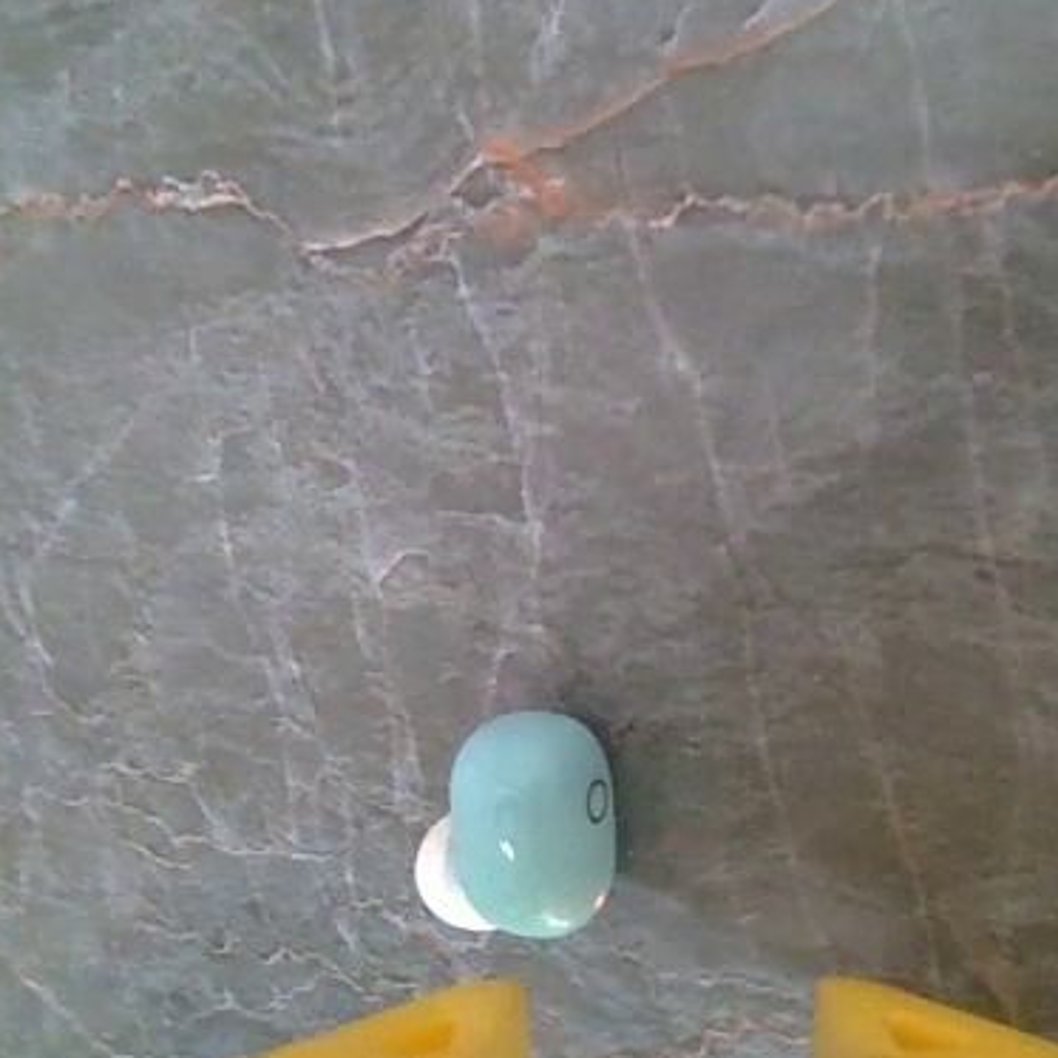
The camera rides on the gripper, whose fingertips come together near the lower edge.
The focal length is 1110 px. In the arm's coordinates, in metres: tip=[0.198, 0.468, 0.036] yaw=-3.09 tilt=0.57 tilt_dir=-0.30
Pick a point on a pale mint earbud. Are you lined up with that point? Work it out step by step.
Pale mint earbud: at (520, 858)
Going straight down, the gripper lands at: (751, 948)
Offset right in the picture ≈ -0.016 m
Offset up in the picture ≈ 0.011 m
Picture right, in the arm's axes = (cos(yaw), sin(yaw)) = (cos(-3.09), sin(-3.09)) = (-0.999, -0.052)
Picture up, in the arm's axes = (-sin(yaw), cos(yaw)) = (0.052, -0.999)
Move = offset right * picture right + offset up * picture up = -0.016 * (-0.999, -0.052) + 0.011 * (0.052, -0.999) = (0.017, -0.010) m
Target = tip + move = (0.198, 0.468) + (0.017, -0.010) = (0.215, 0.458) m
Distance to move = sqrt(0.017^2 + (-0.010)^2) = 0.01972 m
Lined up (within 0.02 m)? 0.01972 < 0.02, so yes
